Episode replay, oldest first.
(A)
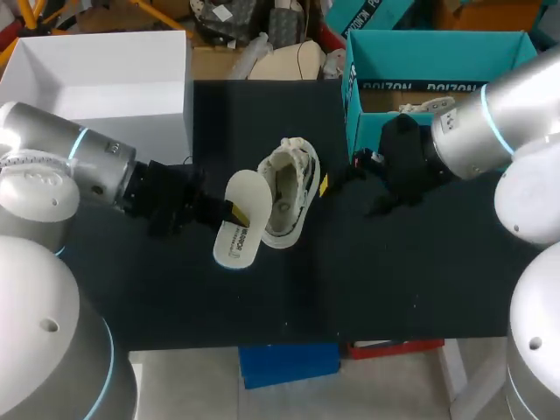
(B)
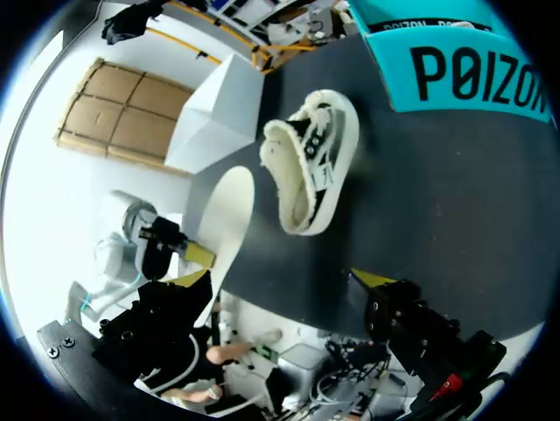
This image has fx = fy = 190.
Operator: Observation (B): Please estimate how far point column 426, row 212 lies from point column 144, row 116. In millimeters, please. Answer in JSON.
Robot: {"answer_mm": 1670}
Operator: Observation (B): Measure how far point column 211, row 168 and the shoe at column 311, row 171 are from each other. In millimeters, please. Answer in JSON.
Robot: {"answer_mm": 474}
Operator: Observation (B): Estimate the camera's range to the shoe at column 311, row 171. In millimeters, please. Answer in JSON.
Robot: {"answer_mm": 232}
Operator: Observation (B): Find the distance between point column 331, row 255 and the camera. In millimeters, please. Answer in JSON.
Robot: {"answer_mm": 276}
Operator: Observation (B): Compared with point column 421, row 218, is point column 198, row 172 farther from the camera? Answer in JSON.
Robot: {"answer": true}
